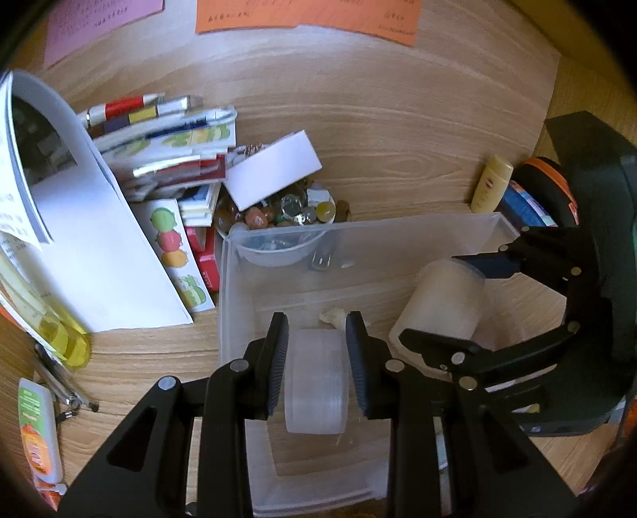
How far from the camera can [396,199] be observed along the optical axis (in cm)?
31.3

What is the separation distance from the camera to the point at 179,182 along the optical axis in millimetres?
123

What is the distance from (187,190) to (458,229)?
0.721 feet

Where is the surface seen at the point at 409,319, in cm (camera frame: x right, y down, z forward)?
(6.1, 4.1, 15.5)

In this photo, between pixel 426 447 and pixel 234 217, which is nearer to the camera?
pixel 426 447

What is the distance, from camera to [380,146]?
0.252m

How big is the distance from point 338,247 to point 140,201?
0.146 m

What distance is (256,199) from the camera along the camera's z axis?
17.9 centimetres

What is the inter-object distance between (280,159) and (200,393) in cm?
15.4

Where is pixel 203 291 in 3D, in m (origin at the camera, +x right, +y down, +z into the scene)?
(-0.093, 0.026, 0.180)

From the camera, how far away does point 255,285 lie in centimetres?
20.8

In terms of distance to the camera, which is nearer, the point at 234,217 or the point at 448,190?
the point at 234,217

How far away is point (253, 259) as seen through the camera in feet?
0.606

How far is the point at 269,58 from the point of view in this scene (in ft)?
0.517

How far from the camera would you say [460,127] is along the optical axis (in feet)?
0.816

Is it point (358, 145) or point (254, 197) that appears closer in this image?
point (254, 197)

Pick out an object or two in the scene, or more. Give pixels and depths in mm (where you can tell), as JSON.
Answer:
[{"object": "wooden desk", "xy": [390, 132], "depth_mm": 240}, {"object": "translucent lid", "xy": [315, 381]}, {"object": "yellow tube", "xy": [491, 183], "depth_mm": 282}, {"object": "clear plastic bin", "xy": [382, 231]}]

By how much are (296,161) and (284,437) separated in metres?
0.197
